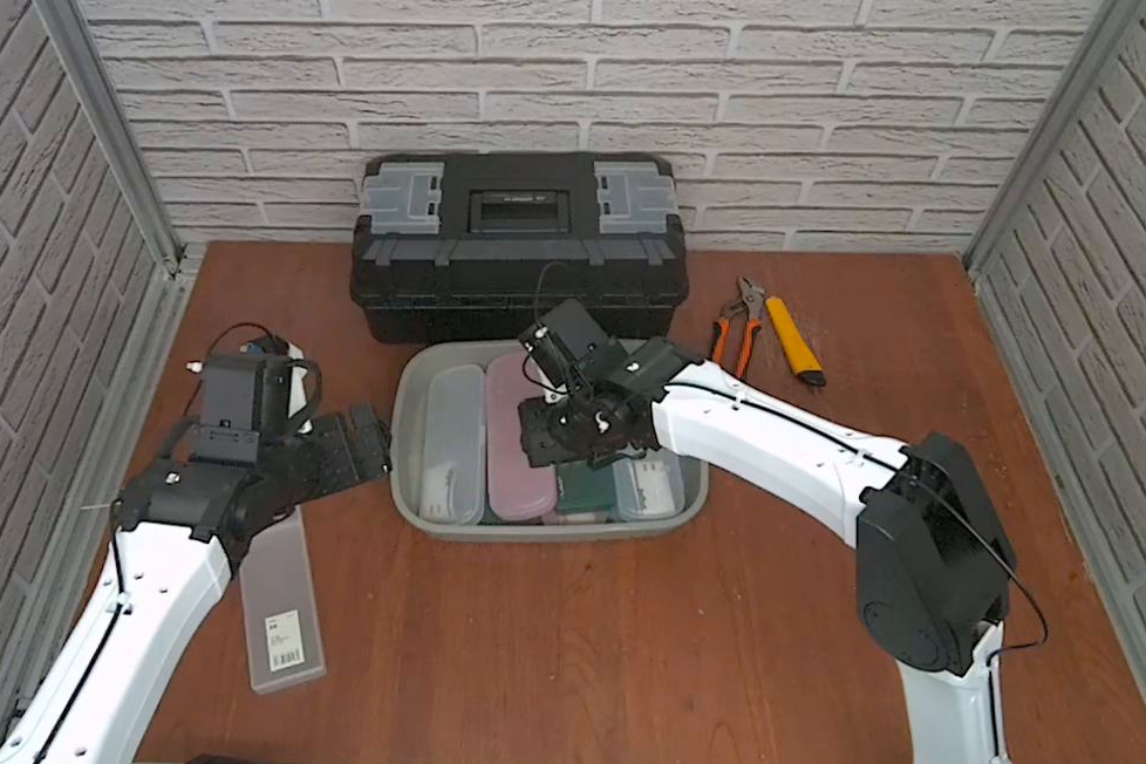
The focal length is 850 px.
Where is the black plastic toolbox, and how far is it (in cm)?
(536, 243), 99.8 cm
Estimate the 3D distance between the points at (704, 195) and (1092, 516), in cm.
62.6
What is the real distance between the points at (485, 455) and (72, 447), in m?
0.514
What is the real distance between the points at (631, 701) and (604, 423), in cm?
34.7
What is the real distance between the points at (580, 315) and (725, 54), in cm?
48.1
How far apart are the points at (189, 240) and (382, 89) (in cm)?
40.8
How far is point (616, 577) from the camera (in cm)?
92.7
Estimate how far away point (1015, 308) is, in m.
1.188
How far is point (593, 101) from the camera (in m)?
1.083
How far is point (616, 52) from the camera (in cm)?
102.6
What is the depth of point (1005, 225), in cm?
119.1
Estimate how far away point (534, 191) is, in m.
1.057
